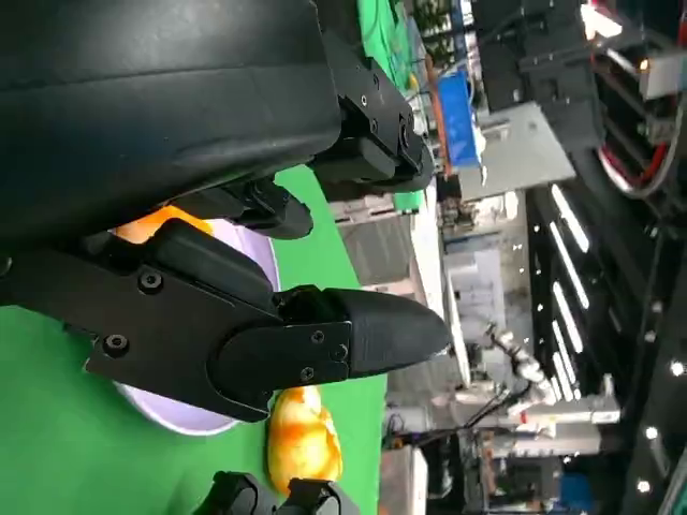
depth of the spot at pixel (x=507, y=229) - 511.2 centimeters
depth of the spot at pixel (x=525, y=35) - 213.5 centimeters
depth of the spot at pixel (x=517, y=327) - 523.4 centimeters
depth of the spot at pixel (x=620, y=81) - 450.8 centimeters
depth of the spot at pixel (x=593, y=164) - 482.9 centimeters
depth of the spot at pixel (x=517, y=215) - 504.2 centimeters
